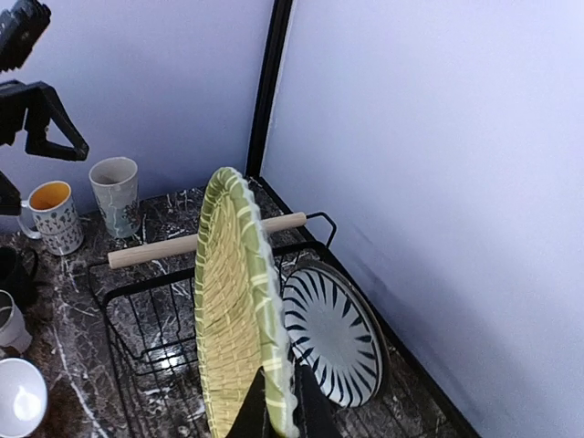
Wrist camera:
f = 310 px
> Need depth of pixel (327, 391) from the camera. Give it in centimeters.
40.4 centimeters.
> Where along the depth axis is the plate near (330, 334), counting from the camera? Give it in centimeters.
38.5 centimeters.
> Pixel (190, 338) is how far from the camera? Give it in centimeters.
44.8 centimeters.
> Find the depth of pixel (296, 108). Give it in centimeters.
65.0 centimeters.
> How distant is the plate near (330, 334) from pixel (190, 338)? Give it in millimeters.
218 millimeters.
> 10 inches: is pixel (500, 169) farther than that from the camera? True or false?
True.
